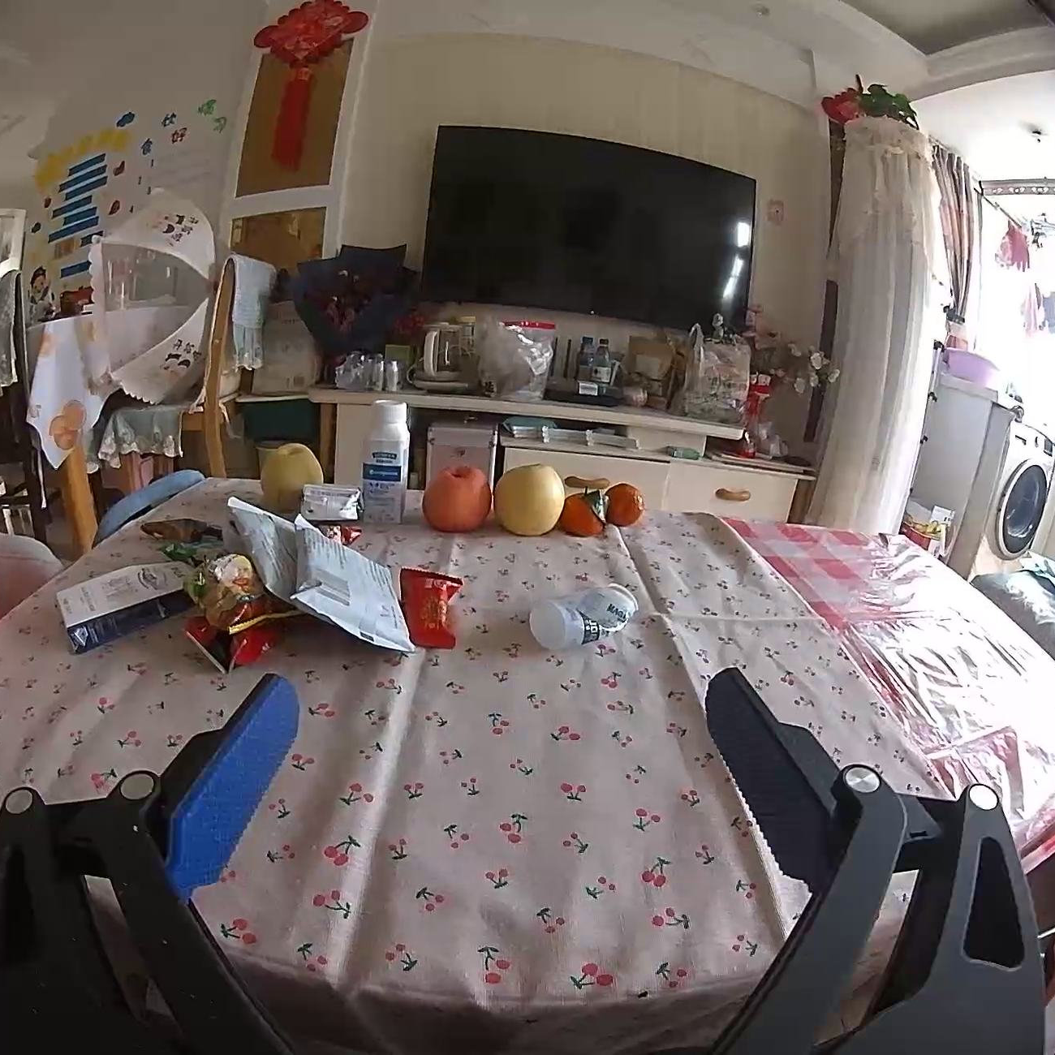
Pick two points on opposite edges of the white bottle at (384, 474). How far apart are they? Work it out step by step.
Real size ≈ 13.6 cm
Opposite edges: (382, 522), (388, 400)
Apparent size = √((388 − 382)² + (522 − 400)²) = 122 px
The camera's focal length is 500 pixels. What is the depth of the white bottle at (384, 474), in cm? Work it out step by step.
Depth = focal length × real size / apparent size = 500 × 13.6 / 122 = 55.7 cm
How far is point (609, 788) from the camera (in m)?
0.247
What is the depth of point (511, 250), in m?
1.540
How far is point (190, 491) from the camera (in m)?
0.600
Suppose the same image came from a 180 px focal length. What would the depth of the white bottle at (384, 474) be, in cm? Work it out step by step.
Depth = focal length × real size / apparent size = 180 × 13.6 / 122 = 20.1 cm
